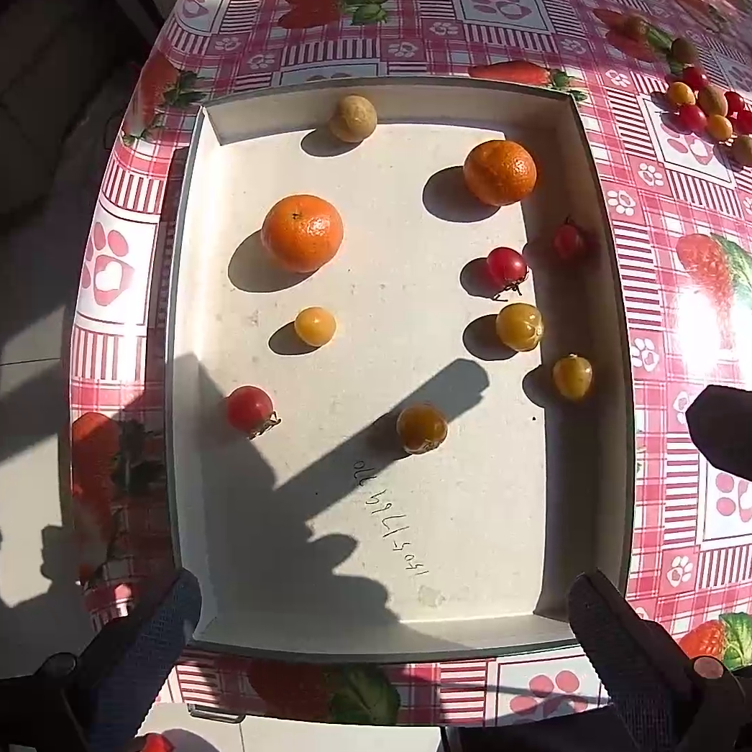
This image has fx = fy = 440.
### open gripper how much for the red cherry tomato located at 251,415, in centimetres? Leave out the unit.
2.2

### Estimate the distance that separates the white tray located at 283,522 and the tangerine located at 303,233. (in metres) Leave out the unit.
0.140

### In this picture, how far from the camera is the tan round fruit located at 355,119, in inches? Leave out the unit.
7.6

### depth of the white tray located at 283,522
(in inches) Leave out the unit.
8.6

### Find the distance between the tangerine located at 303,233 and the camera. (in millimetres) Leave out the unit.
183

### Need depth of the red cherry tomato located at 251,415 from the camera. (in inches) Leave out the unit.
7.8

